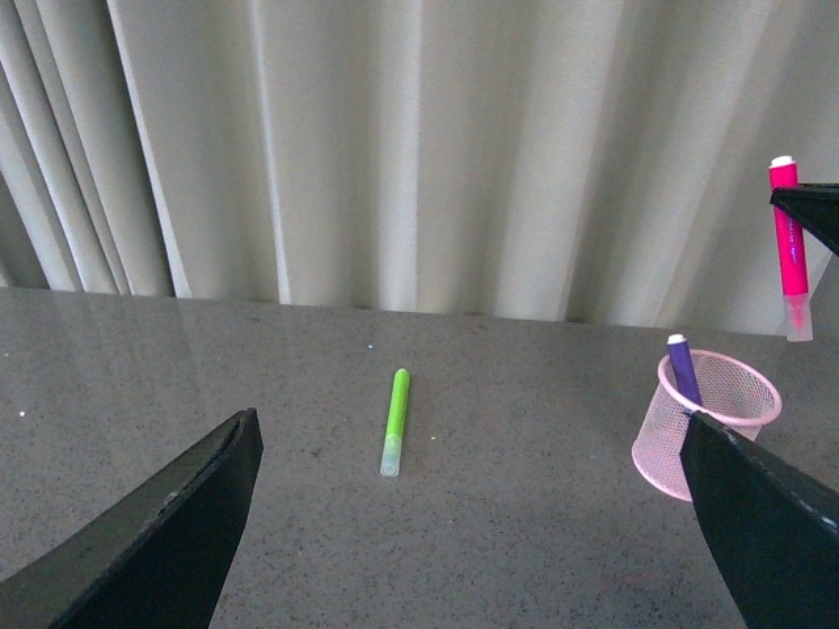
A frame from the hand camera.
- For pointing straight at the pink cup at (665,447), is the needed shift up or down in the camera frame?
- Down
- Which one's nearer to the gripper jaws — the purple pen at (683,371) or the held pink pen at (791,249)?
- The held pink pen
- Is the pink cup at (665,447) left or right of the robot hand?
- Right
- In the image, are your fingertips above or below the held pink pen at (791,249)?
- Below
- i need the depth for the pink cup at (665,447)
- Roughly 0.427 m
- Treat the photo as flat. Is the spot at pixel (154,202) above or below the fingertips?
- Above
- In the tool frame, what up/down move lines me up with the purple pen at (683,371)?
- Down: 0.179 m
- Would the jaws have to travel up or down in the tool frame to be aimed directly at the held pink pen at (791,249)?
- Down
